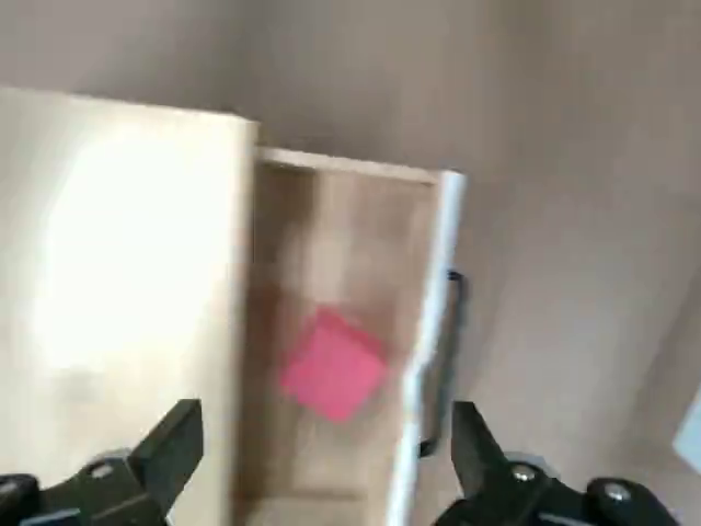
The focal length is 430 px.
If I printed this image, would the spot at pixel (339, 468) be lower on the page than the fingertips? yes
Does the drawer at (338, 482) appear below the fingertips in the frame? yes
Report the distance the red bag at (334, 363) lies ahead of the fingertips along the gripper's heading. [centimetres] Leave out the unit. 16.9
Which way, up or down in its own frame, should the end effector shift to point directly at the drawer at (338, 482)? down
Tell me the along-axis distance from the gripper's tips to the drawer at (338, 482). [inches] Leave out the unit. 11.5
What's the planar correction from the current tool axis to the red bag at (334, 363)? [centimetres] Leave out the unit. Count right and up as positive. [-0.8, -4.4]
